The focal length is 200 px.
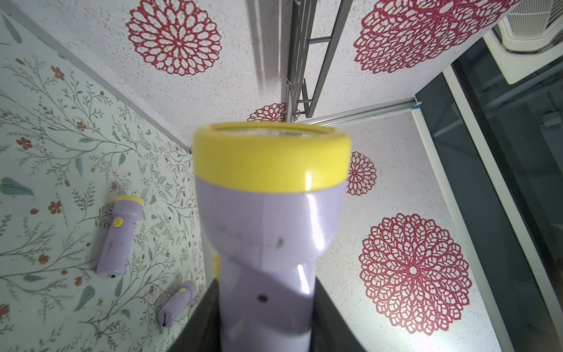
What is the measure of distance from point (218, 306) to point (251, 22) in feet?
1.41

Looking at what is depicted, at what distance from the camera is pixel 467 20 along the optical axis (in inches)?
17.94

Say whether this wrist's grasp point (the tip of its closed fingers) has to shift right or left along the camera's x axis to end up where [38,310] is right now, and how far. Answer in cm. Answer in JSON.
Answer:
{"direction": "left", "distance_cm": 25.5}

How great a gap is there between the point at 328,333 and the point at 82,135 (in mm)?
414

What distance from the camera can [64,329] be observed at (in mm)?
239

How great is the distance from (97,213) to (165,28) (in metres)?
0.32

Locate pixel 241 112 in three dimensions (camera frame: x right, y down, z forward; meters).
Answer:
(-0.089, -0.187, 0.641)

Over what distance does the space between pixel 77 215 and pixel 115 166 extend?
0.11 meters

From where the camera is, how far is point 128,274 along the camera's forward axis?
35.2 centimetres

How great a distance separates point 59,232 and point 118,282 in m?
0.13

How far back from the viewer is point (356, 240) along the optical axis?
733 mm

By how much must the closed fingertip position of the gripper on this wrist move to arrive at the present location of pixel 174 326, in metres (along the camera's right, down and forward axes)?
(-0.214, 0.278, 0.359)

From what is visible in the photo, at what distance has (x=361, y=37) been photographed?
443 millimetres

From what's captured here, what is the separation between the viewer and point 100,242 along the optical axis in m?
0.31

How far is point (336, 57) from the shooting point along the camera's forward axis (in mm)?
487

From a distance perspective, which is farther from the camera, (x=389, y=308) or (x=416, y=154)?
(x=416, y=154)

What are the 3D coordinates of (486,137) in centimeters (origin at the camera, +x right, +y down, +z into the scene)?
(160.3, -25.5, 144.6)

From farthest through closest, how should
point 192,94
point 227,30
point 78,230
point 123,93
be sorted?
point 192,94 > point 123,93 > point 227,30 > point 78,230

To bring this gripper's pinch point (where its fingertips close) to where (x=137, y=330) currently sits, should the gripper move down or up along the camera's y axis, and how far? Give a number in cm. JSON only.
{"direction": "down", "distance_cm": 20.7}

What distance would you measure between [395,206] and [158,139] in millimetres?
824

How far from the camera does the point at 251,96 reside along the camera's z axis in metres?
0.57

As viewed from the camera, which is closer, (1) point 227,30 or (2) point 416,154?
(1) point 227,30

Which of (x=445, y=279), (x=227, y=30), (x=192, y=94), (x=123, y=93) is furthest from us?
(x=445, y=279)

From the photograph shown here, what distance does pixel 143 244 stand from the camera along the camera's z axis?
400mm

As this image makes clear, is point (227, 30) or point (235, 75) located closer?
point (227, 30)

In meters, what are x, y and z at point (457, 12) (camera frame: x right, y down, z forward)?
(0.412, -0.328, 0.427)

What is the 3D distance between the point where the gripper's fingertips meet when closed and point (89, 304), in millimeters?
329
